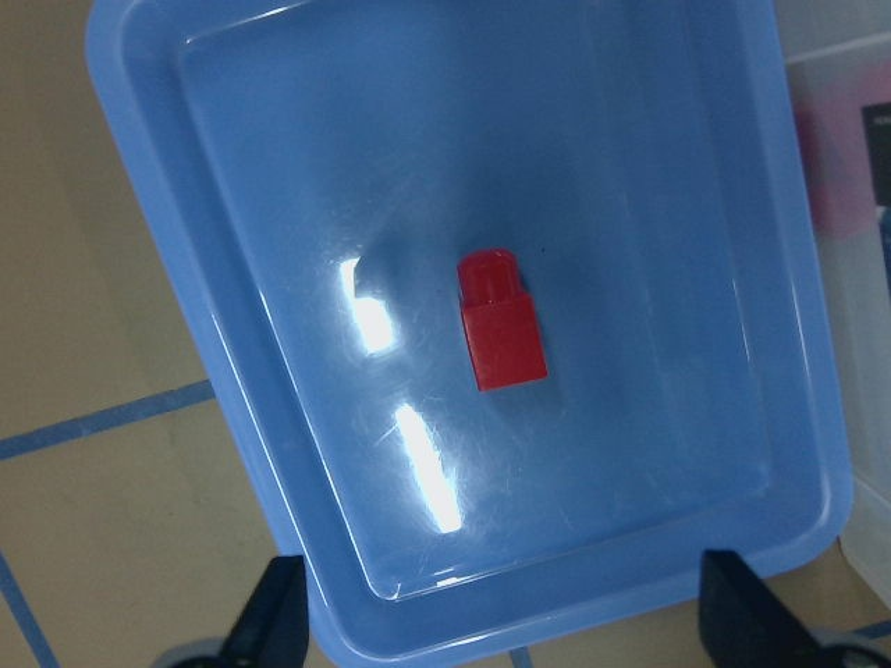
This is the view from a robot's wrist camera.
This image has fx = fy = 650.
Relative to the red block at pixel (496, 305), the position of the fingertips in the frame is lower.
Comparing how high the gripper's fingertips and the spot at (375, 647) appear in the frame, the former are higher.
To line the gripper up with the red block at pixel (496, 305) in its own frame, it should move 1 cm right and 6 cm up.
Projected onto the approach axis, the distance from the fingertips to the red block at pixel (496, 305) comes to 12 cm.
